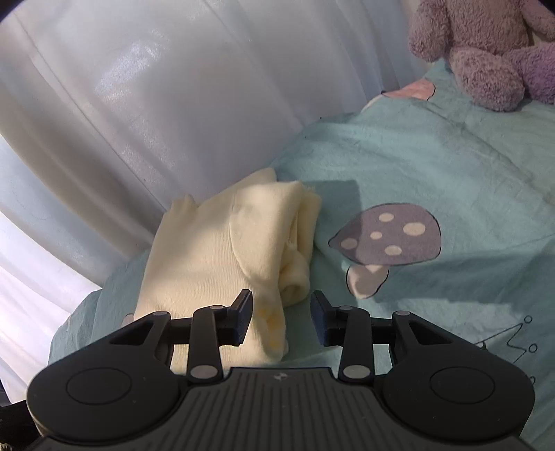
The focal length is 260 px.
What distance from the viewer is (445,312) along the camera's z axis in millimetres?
141

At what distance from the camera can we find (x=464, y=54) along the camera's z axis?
172 mm

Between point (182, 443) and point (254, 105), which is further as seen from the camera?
point (254, 105)

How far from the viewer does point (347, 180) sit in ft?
0.910

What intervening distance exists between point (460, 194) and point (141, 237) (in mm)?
582

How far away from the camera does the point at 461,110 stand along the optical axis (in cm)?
22.7

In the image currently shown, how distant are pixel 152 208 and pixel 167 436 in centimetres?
55.9

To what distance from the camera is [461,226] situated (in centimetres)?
16.9

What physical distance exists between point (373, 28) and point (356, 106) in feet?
0.598

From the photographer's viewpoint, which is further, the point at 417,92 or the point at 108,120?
the point at 108,120

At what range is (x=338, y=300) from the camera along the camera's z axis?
19.8cm

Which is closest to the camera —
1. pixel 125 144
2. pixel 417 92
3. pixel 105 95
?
pixel 417 92

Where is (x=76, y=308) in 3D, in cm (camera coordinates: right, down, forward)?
(-65.5, 23.3, 60.9)

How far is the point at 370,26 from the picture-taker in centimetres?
36.5

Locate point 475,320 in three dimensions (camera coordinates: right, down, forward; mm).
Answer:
(124, 54, 124)

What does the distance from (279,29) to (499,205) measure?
429mm

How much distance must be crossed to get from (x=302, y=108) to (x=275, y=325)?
0.442 meters

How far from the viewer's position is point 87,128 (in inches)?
14.28

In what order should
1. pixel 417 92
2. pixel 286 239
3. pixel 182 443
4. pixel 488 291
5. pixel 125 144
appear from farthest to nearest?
pixel 125 144 → pixel 417 92 → pixel 286 239 → pixel 488 291 → pixel 182 443

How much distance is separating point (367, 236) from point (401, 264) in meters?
0.046

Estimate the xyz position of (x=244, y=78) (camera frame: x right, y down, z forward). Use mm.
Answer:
(-66, -285, 405)

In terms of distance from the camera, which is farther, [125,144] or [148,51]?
[125,144]

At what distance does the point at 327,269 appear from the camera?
0.224 meters
